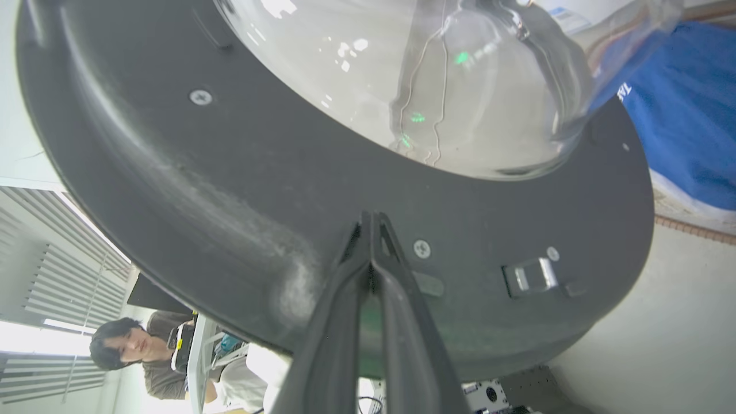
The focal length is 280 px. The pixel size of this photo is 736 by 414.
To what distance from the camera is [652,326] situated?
43.6 centimetres

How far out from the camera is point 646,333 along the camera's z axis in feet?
1.46
